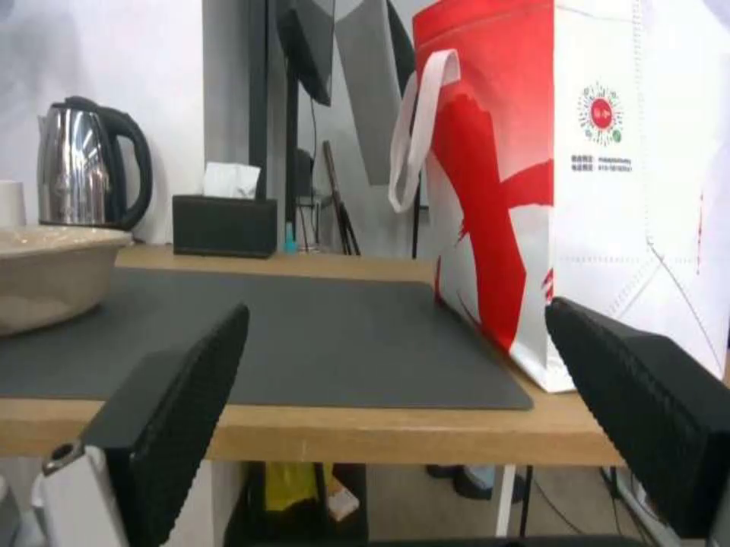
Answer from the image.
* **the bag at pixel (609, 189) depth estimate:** 32.4 cm
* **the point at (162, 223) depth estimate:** 89.6 cm
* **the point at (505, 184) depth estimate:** 34.1 cm
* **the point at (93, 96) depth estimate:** 84.7 cm
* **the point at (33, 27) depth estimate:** 81.9 cm
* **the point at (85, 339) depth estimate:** 37.4 cm
